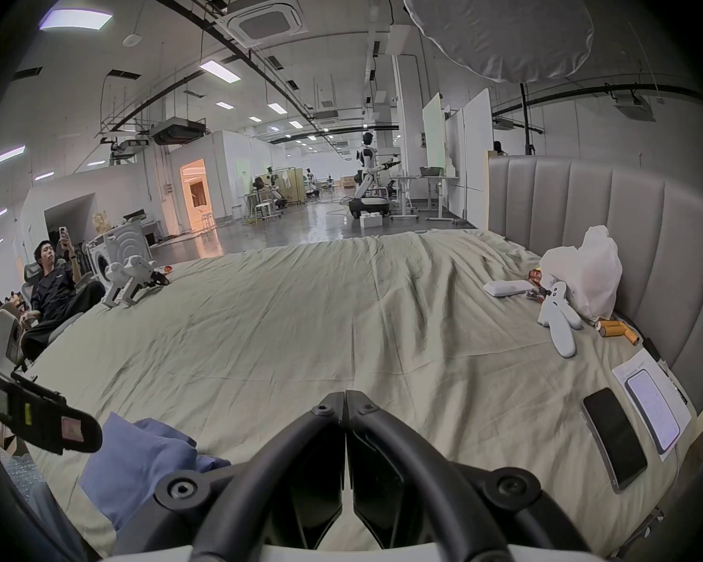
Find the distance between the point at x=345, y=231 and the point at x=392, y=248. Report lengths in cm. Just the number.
275
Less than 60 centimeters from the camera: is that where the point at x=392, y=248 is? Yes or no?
No
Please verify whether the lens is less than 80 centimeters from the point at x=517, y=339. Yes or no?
Yes
